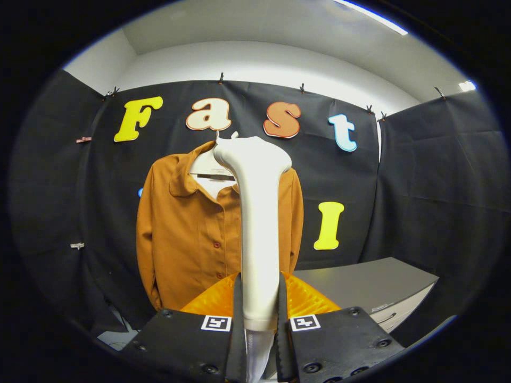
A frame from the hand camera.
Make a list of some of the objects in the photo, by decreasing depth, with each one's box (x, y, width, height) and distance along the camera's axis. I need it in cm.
1. yellow letter cutout: [314, 202, 30, 48]; 92.5 cm
2. blue letter cutout: [328, 114, 29, 38]; 90.1 cm
3. yellow letter cutout: [114, 96, 49, 46]; 67.8 cm
4. black curtain: [83, 81, 295, 247]; 66.9 cm
5. white clothes hanger: [189, 131, 49, 50]; 41.5 cm
6. brown button-up shirt: [136, 141, 167, 169]; 38.9 cm

